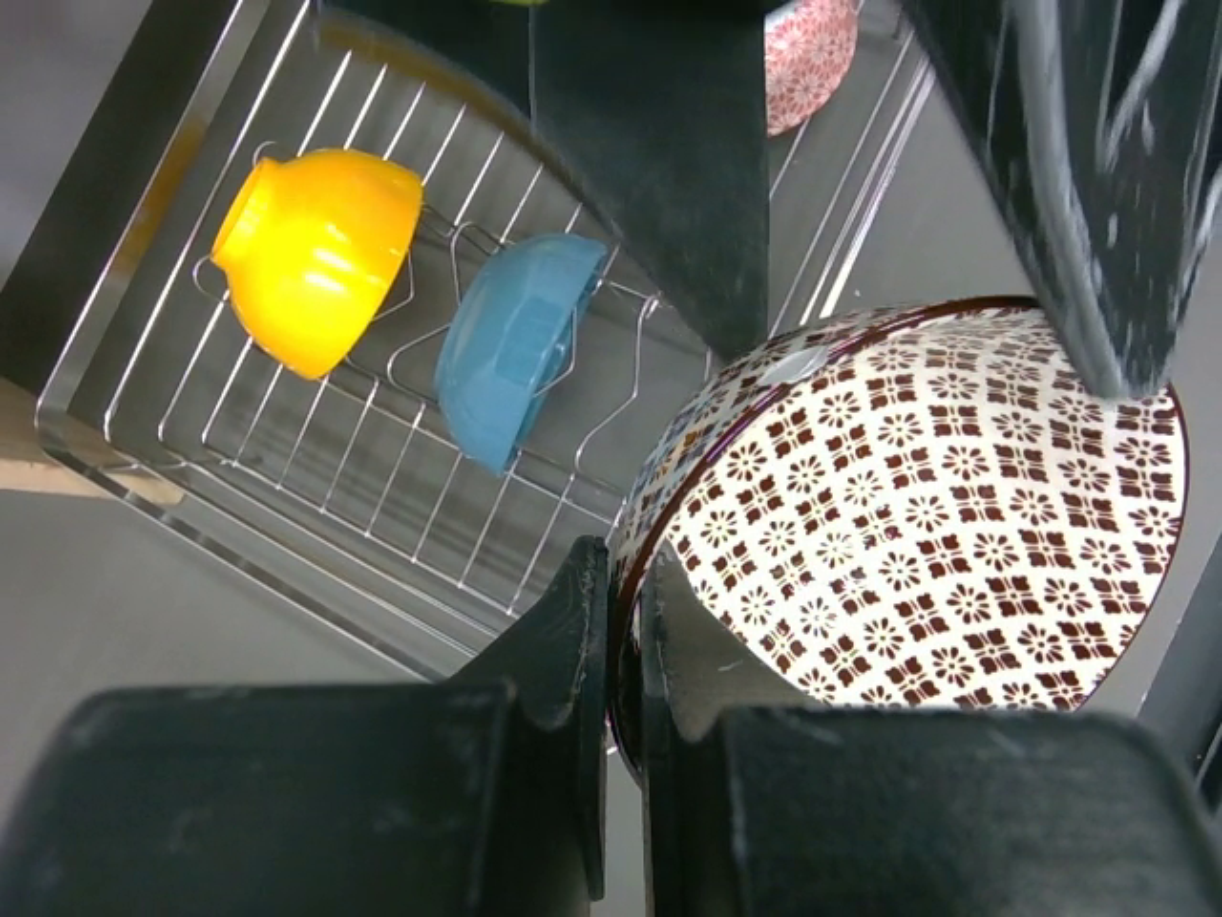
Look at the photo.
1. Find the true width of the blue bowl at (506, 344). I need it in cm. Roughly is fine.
5 cm
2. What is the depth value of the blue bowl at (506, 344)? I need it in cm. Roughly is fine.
31 cm
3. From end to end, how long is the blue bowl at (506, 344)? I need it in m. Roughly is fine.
0.10 m
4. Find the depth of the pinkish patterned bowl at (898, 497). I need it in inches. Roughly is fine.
7 in
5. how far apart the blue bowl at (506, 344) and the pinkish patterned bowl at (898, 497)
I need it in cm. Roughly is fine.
19 cm
